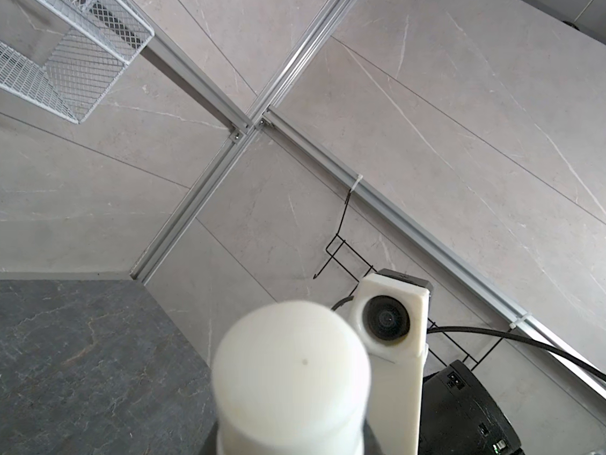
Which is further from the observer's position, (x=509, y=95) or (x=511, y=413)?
(x=509, y=95)

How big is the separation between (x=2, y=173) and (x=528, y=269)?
84.8 cm

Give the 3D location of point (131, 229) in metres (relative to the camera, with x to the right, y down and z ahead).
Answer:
(-0.367, 0.002, 0.757)

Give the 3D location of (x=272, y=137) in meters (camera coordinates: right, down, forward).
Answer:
(-0.072, -0.195, 0.831)

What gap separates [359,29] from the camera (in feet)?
2.638

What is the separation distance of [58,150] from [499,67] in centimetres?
79.2

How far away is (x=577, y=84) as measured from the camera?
0.671 meters

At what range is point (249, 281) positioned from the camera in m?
0.808

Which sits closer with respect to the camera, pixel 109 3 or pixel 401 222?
pixel 109 3

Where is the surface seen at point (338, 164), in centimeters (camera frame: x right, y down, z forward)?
(7.4, -12.3, 75.0)

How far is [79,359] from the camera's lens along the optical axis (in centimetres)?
52.0

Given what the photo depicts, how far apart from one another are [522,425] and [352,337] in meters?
0.747

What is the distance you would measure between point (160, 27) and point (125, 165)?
232 millimetres

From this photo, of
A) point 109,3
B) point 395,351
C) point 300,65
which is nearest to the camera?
point 395,351

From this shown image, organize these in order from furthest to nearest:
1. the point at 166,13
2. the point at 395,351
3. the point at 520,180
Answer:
the point at 520,180, the point at 166,13, the point at 395,351

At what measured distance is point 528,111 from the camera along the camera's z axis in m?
0.689

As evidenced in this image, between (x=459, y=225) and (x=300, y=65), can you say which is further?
(x=300, y=65)

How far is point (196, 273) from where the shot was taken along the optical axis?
84.7cm

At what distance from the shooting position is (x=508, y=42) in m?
0.713

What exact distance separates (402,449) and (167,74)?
60.2 cm

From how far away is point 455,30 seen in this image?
745 mm

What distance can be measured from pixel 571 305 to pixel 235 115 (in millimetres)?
711

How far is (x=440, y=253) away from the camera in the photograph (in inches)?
26.86
